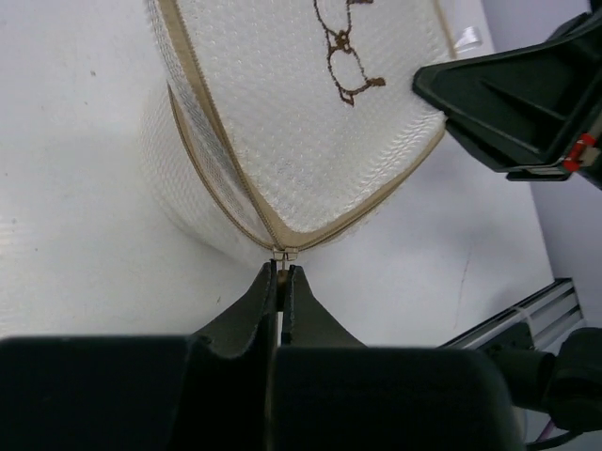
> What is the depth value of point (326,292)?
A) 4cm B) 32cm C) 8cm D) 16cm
B
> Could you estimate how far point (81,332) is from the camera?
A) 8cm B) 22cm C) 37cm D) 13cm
B
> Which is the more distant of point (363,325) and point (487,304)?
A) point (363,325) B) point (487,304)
B
